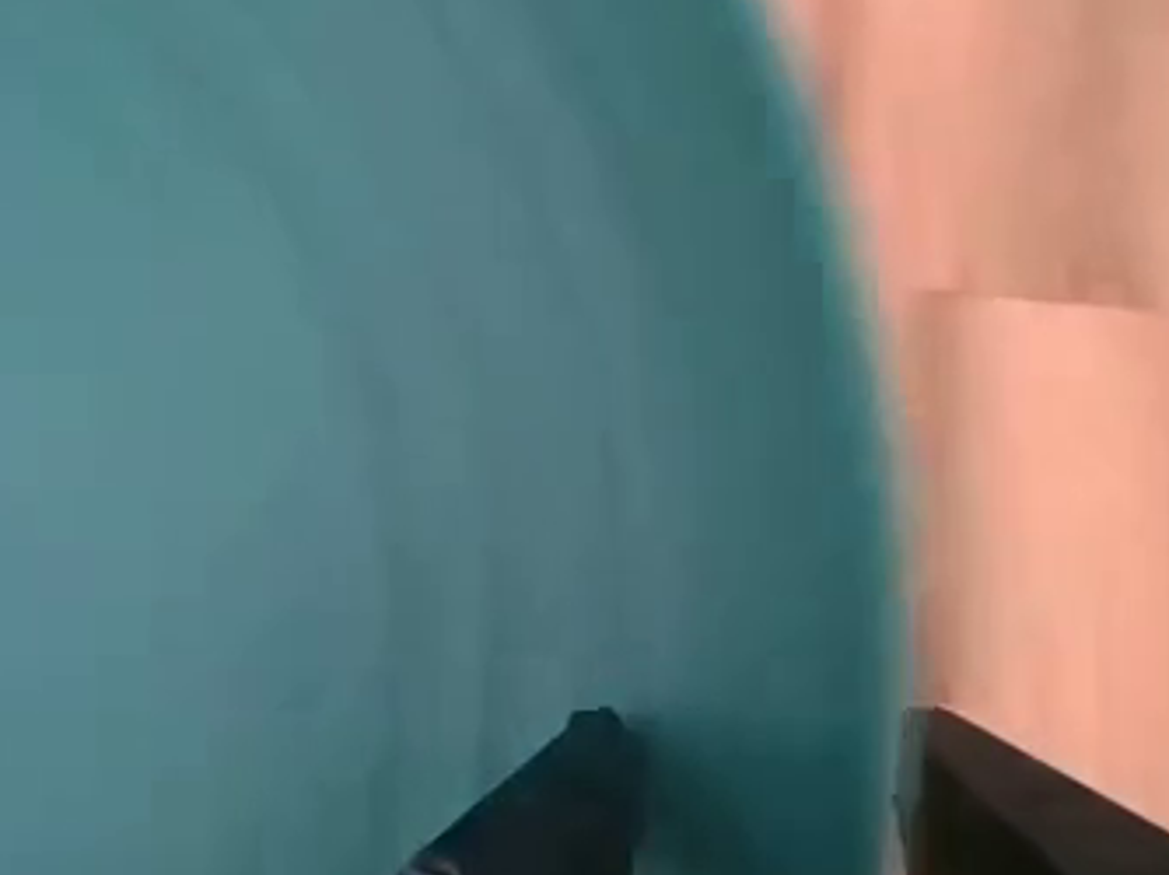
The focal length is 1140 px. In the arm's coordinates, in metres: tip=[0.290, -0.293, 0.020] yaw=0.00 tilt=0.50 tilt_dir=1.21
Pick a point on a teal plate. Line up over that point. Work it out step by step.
Teal plate: pixel (208, 397)
Spot straight below the gripper: (747, 761)
Offset right in the image ~ -0.057 m
Offset up in the image ~ 0.040 m
Image right, in the arm's axes = (cos(yaw), sin(yaw)) = (cos(0.00), sin(0.00)) = (1.000, 0.000)
Image up, in the arm's axes = (-sin(yaw), cos(yaw)) = (0.000, 1.000)
Move = offset right * image right + offset up * image up = -0.057 * (1.000, 0.000) + 0.040 * (0.000, 1.000) = (-0.057, 0.040) m
Goal = tip + move = (0.290, -0.293) + (-0.057, 0.040) = (0.233, -0.253) m
Length of the move = sqrt((-0.057)**2 + 0.040**2) = 0.070 m
Already lined up (within 0.02 m)? 0.070 >= 0.02, so no
